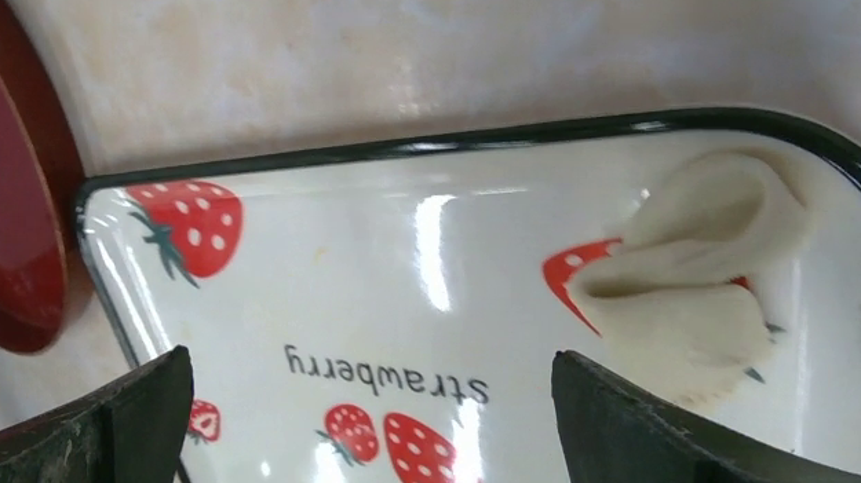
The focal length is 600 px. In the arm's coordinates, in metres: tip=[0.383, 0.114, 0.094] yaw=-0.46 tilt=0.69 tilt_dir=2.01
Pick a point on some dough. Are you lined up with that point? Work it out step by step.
Dough: at (721, 222)
Where the gripper would land if lowered straight down: (493, 257)
Gap right in the image: about 0.065 m
Gap up in the image: about 0.031 m
Image right, in the arm's axes = (cos(yaw), sin(yaw)) = (cos(-0.46), sin(-0.46)) = (0.896, -0.444)
Image up, in the arm's axes = (-sin(yaw), cos(yaw)) = (0.444, 0.896)
Move = gap right * image right + gap up * image up = 0.065 * (0.896, -0.444) + 0.031 * (0.444, 0.896) = (0.072, -0.001) m
Target = tip + move = (0.383, 0.114) + (0.072, -0.001) = (0.455, 0.113) m
Distance to move = sqrt(0.072^2 + (-0.001)^2) = 0.072 m
Lined up (within 0.02 m)? 0.072 >= 0.02, so no
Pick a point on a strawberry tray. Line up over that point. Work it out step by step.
Strawberry tray: at (351, 270)
Where the gripper would land if lowered straight down: (493, 257)
Gap right in the image: about -0.061 m
Gap up in the image: about -0.021 m
Image right, in the arm's axes = (cos(yaw), sin(yaw)) = (cos(-0.46), sin(-0.46)) = (0.896, -0.444)
Image up, in the arm's axes = (-sin(yaw), cos(yaw)) = (0.444, 0.896)
Move = gap right * image right + gap up * image up = -0.061 * (0.896, -0.444) + (-0.021) * (0.444, 0.896) = (-0.064, 0.008) m
Target = tip + move = (0.383, 0.114) + (-0.064, 0.008) = (0.319, 0.122) m
Distance to move = sqrt((-0.064)^2 + 0.008^2) = 0.064 m
Lined up before the move (within 0.02 m)? 0.064 >= 0.02, so no
